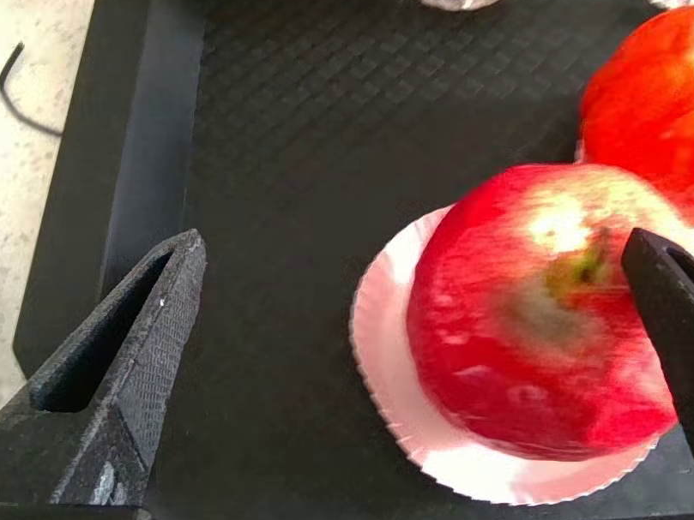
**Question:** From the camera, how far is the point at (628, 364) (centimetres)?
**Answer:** Depth: 10.4 cm.

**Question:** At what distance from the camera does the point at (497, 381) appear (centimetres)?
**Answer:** I'd say 10.9 cm.

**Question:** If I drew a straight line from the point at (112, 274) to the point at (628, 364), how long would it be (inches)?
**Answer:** I'd say 6.0 in.

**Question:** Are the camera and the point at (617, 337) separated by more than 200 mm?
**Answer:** no

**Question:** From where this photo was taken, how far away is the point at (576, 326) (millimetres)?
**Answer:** Depth: 105 mm.

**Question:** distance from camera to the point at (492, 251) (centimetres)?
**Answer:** 11.2 cm, roughly.

